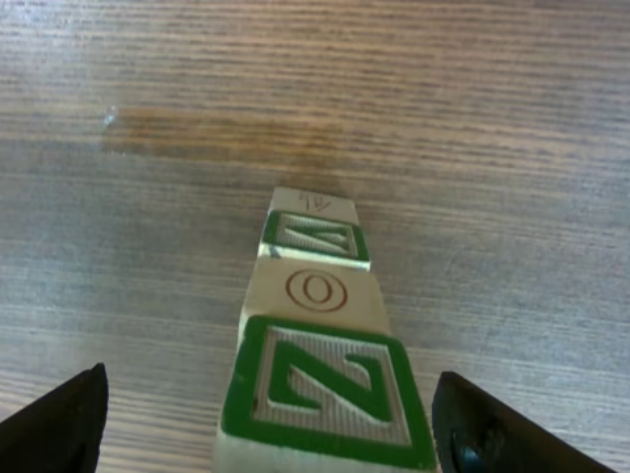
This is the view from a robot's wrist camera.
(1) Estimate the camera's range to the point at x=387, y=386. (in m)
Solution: 0.072 m
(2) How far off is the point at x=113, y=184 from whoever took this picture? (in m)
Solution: 0.167 m
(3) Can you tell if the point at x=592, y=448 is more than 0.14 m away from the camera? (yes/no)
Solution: yes
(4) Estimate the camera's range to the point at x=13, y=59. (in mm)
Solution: 149 mm
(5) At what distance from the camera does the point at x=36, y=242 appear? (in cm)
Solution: 17.6 cm
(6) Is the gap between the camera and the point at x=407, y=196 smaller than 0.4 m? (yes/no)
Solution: yes
